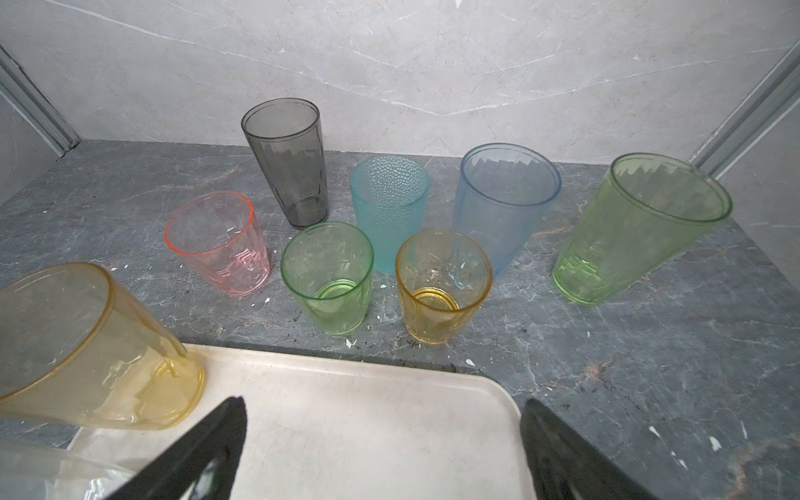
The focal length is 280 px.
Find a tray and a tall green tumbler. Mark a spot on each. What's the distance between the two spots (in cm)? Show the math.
Tray: at (356, 429), depth ≈ 24.8 cm
Tall green tumbler: at (684, 207), depth ≈ 24.4 cm
Gap in the image plane ≈ 34.0 cm
Depth gap = 24.8 − 24.4 = 0.4 cm
Straight-line distance = √(gap in the image plane² + depth gap²) = √(34.0² + 0.4²) = 34.0 cm
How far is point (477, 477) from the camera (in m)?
0.227
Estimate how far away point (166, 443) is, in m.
0.244
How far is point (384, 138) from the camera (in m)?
0.504
